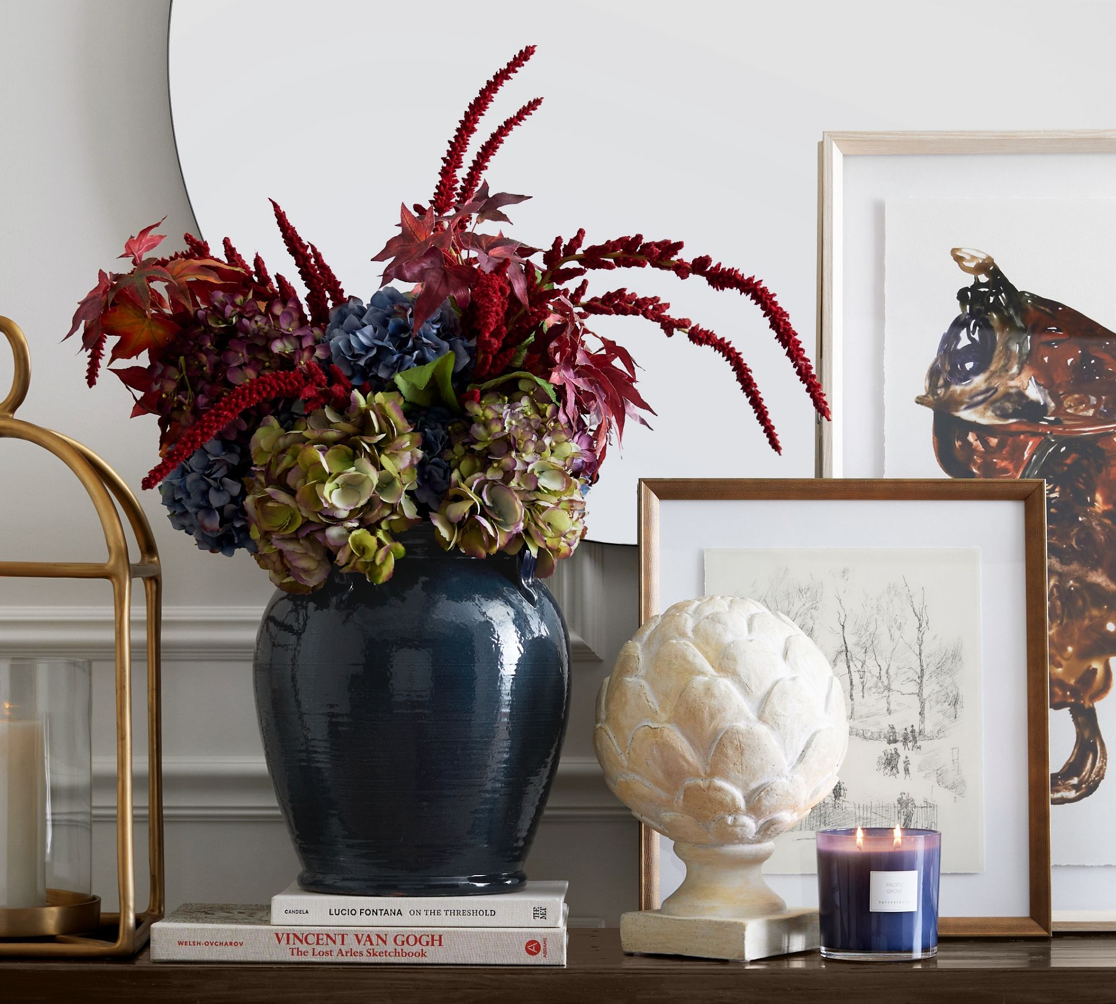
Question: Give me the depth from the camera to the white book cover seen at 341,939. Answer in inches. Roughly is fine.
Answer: about 55 in

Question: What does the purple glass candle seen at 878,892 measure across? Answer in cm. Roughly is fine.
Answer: about 9 cm

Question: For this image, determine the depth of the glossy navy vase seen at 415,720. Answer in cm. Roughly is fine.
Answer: about 142 cm

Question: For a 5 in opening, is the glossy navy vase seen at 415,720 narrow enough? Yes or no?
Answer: no

